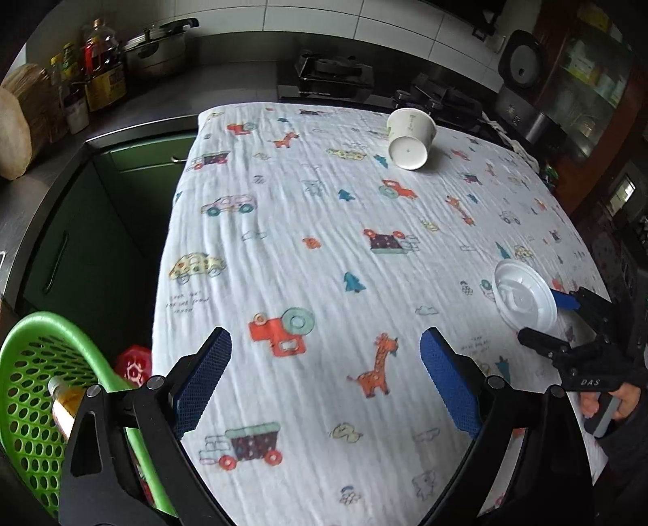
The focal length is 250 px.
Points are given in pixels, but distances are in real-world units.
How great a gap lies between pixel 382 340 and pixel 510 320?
5.72 inches

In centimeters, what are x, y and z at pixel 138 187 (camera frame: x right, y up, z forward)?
(-43.6, 17.3, 44.1)

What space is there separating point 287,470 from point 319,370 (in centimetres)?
7.4

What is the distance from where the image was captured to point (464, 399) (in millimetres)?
67

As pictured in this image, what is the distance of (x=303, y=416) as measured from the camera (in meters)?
0.136

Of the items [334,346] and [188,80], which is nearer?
[334,346]

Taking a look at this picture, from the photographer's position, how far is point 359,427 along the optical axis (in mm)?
136

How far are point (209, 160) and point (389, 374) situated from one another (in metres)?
0.289

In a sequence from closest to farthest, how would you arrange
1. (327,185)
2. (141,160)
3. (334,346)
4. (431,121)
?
(334,346), (327,185), (431,121), (141,160)

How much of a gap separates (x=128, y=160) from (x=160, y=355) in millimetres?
485

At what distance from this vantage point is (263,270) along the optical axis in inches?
7.47

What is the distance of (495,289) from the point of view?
8.36 inches

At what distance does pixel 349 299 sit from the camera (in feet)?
0.617

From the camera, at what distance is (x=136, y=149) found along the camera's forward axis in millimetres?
368

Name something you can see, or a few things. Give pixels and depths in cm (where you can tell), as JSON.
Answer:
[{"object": "green perforated plastic basket", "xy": [28, 388]}, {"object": "bottle", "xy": [65, 400]}, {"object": "tabletop", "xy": [283, 242], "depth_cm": 20.7}]

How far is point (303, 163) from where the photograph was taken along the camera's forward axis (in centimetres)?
27.5

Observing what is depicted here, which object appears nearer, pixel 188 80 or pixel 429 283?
pixel 429 283

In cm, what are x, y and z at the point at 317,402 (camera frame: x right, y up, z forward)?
(-0.6, -9.1, 14.2)
